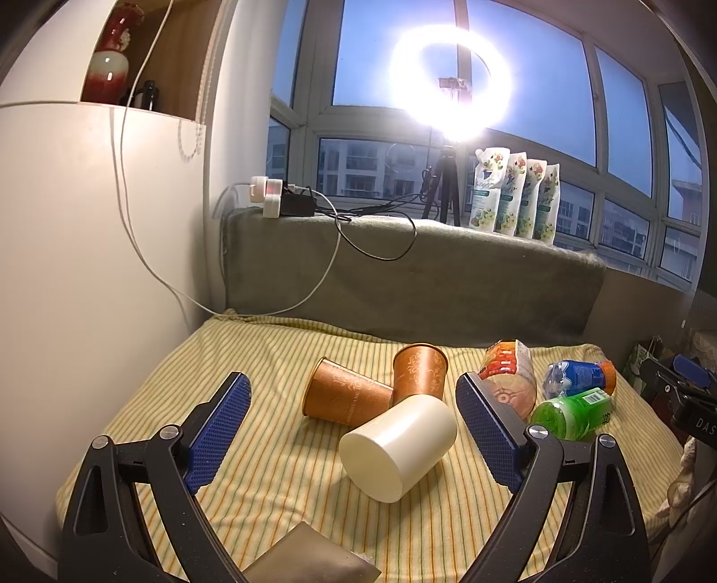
- Depth comparison between the point at (463, 387) and the point at (428, 463): which is farther? Format: JSON
- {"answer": "point at (428, 463)"}
- Which of the point at (244, 75) and the point at (373, 103) is at the front, depth-wise? Format: JSON
- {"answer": "point at (244, 75)"}
- Tell me the distance between the point at (244, 75) and the point at (373, 103). [inches] Format: JSON
- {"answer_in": 28.5}
